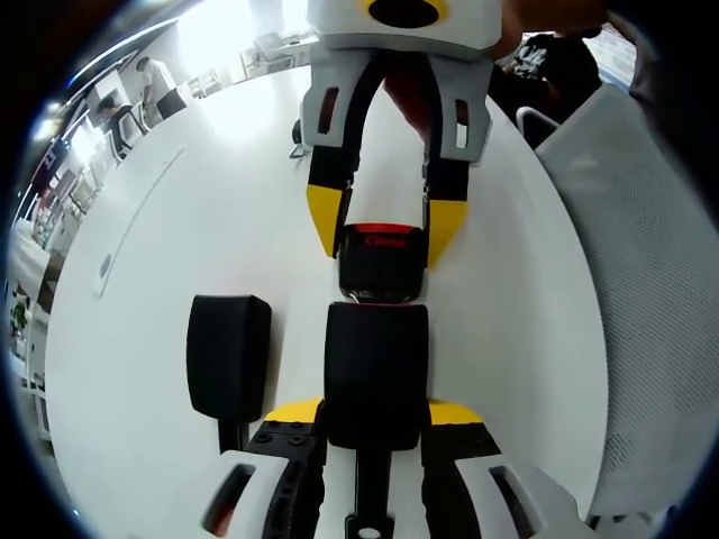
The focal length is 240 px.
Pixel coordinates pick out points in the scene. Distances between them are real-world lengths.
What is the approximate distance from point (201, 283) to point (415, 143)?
24.2 cm

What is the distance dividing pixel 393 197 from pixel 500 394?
0.163 meters

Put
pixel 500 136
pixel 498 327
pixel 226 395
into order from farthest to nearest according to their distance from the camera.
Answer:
pixel 500 136
pixel 498 327
pixel 226 395

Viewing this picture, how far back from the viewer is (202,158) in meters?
0.232

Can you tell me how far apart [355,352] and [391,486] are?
0.088 m

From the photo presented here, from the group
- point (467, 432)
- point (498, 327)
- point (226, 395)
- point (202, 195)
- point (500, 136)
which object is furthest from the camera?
point (500, 136)

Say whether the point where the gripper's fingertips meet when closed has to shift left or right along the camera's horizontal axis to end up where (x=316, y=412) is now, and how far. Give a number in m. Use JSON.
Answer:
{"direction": "left", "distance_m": 0.026}

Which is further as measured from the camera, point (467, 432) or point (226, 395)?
point (226, 395)

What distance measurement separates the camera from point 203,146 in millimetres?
249

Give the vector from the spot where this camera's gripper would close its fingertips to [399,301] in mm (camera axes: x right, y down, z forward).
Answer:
(13, -50, 18)

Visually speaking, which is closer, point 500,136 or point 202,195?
point 202,195

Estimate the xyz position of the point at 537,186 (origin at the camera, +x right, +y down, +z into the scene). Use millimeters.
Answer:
(179, -106, 192)

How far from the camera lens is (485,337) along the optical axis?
135 millimetres

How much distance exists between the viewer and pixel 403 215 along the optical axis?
0.174 meters

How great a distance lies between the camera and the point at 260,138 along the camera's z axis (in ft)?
0.771

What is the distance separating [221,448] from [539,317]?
0.760 feet

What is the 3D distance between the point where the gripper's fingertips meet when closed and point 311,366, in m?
0.043

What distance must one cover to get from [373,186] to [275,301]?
12.0 centimetres

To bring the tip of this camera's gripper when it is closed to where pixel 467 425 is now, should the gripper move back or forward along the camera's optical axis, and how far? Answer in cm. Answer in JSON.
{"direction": "back", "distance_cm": 4.3}

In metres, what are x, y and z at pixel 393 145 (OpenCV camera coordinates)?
(0.024, -0.144, 0.212)

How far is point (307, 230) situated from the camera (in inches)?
6.69

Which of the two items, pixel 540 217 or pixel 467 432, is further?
pixel 540 217

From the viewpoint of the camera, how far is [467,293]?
14.7cm

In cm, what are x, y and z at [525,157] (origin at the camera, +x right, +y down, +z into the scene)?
(18.9, -15.7, 21.4)

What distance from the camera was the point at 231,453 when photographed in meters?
0.051

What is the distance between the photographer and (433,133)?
101 mm
